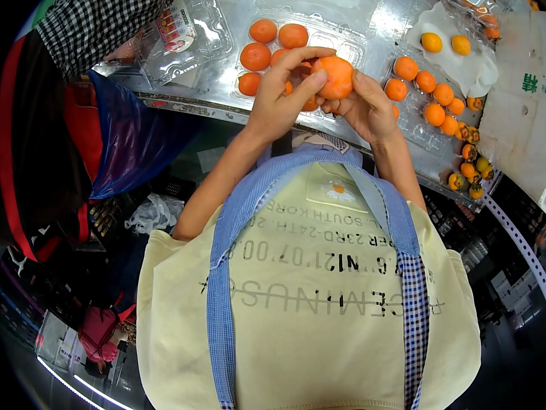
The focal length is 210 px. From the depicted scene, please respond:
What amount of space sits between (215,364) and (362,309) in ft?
0.36

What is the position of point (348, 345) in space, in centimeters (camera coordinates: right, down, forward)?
(4.8, 9.4, 11.0)

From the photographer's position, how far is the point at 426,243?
0.596 feet

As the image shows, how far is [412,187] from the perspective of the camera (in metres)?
0.27

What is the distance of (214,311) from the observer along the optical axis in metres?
0.14

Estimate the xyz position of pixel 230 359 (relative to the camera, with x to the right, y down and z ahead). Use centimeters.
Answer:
(-3.2, 10.7, 11.6)

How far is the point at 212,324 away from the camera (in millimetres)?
132

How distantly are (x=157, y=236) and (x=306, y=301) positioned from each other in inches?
8.58

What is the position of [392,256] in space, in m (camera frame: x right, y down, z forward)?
(0.099, 0.044, 0.152)

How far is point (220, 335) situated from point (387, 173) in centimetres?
29.0

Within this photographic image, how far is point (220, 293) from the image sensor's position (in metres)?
0.15

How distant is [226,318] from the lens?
0.440ft

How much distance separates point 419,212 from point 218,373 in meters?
0.27

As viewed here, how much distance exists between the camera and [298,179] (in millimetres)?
213

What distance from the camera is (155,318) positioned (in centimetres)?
14.7

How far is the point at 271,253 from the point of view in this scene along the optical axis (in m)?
0.15

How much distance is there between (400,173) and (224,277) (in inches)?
10.42
